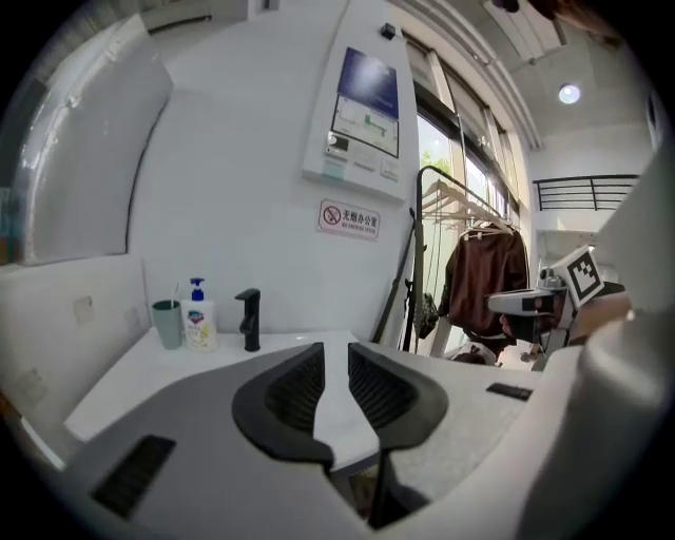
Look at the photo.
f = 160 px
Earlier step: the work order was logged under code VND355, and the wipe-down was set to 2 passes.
Of the rack at (419, 227) and the spot at (200, 212), which one is farther from the camera? Answer in a sentence.
For the spot at (200, 212) versus the rack at (419, 227), the deeper object is the rack at (419, 227).

Would you say the spot at (366, 266) sits under 500mm away from the camera? (yes/no)
No.

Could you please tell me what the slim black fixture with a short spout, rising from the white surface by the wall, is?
It is a black faucet.

In this picture, how far from the camera is the no-smoking sign at (348, 218)? Answer in a sentence.
In camera coordinates, the no-smoking sign at (348, 218) has a depth of 579mm.

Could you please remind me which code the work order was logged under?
Code VND355.

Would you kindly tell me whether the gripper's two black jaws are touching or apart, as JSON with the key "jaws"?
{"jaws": "apart"}

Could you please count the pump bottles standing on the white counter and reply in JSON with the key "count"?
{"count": 1}

